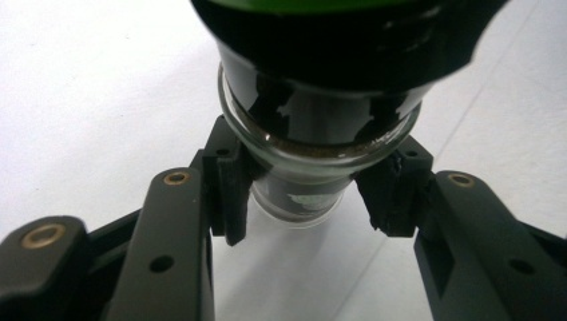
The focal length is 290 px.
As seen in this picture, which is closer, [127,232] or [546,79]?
[127,232]

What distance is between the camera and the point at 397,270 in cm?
13.4

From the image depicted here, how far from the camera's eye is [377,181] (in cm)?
7.1

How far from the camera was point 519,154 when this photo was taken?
163 millimetres

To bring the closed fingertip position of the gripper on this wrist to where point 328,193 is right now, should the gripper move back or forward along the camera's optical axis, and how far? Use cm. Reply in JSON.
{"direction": "back", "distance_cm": 3.7}

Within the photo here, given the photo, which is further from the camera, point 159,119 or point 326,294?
point 159,119

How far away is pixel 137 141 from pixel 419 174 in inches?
5.54

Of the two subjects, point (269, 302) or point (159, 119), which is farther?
point (159, 119)

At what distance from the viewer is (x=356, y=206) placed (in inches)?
5.73

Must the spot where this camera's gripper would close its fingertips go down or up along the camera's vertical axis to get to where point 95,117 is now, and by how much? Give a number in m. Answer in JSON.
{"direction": "up", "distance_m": 0.019}

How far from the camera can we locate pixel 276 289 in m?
0.128

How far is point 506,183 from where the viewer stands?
155mm

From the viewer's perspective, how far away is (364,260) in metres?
0.135

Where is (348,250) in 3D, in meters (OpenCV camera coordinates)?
(0.030, 0.042, 0.137)

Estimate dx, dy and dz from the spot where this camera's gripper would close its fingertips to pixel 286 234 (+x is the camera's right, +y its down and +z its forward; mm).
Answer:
(-3, 40, 31)

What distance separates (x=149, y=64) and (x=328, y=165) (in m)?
0.161

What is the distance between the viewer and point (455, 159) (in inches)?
6.26

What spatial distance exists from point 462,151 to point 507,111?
0.149 ft

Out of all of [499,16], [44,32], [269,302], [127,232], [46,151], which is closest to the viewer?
[127,232]

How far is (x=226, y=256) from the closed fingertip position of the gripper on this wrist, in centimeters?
6.3

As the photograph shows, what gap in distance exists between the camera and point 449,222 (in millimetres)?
46

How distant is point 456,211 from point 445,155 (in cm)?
13.1

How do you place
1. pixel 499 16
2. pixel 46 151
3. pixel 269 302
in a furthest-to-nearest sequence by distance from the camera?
pixel 499 16 → pixel 46 151 → pixel 269 302

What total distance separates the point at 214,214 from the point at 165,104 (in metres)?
0.120

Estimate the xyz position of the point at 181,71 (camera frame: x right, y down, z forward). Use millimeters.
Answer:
(-61, -53, 173)

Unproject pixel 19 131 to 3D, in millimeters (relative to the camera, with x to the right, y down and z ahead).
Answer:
(-138, -15, 151)

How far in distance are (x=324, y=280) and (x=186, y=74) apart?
0.449 feet
